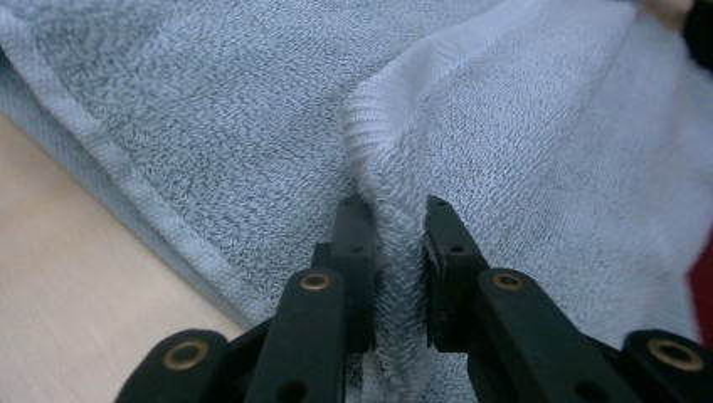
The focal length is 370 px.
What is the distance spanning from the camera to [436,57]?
0.188 m

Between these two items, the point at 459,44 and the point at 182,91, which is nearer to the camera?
the point at 182,91

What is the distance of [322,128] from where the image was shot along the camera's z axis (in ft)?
0.435

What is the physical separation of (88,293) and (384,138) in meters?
0.098

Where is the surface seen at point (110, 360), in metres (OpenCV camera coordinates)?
(-0.069, 0.044, 0.101)

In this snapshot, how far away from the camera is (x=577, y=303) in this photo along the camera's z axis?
0.143 metres

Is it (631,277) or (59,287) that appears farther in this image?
(631,277)

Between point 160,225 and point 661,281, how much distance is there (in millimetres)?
218

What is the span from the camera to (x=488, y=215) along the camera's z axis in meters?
0.139

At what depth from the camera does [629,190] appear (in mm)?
200

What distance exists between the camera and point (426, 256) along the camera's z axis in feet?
0.271

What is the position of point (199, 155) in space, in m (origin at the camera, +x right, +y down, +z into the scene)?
(-0.046, -0.014, 0.107)

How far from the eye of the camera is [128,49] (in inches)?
4.50

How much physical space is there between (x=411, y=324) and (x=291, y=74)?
10.7 centimetres

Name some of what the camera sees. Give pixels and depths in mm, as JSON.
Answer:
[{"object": "towel", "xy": [211, 109], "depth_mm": 117}]

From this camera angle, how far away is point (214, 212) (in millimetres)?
98

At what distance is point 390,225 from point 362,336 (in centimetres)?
2.6

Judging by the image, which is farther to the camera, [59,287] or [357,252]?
[59,287]
